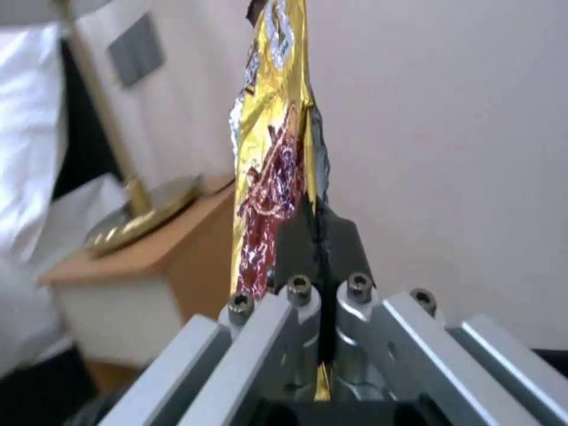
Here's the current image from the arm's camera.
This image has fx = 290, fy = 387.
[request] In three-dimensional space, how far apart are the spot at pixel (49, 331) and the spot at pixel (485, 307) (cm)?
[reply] 92.9
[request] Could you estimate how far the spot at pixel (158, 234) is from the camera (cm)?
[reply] 48.6
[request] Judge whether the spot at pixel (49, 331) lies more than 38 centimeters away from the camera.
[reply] Yes.
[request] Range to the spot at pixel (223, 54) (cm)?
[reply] 62.6
